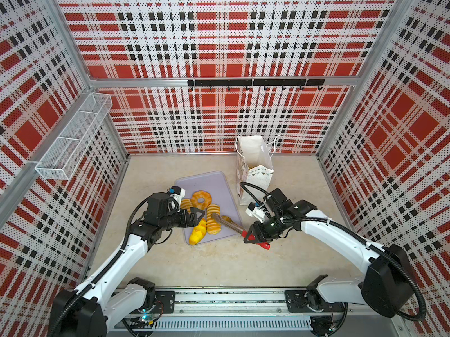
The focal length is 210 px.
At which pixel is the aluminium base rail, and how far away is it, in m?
(200, 313), 0.737 m
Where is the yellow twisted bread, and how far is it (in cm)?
(199, 231), 88.6 cm
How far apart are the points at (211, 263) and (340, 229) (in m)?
0.517
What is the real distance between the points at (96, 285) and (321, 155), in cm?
125.3
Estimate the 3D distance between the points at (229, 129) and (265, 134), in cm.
21.4
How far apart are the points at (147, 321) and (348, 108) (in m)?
1.234
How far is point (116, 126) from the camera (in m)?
1.111
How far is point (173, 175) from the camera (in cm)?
113.4
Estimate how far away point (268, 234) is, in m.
0.693
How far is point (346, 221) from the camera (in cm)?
100.3
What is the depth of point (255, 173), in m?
0.858
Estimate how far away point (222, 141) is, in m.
1.234
